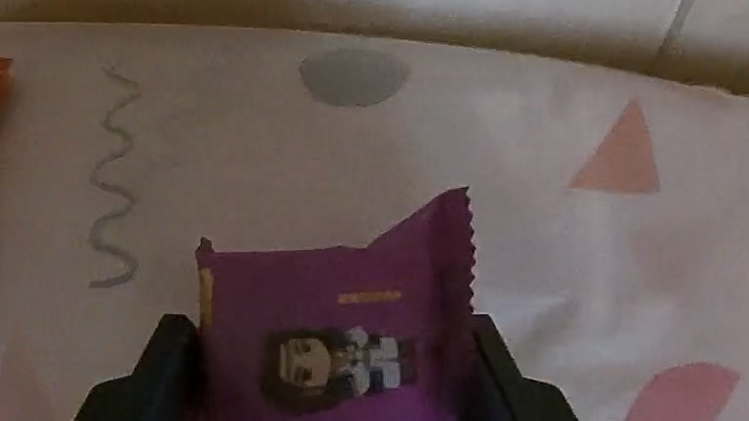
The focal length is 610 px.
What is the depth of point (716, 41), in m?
0.165
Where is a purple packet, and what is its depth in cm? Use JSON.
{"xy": [335, 350], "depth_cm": 10.4}
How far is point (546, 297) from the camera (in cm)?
13.4
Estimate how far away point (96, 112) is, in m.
0.176
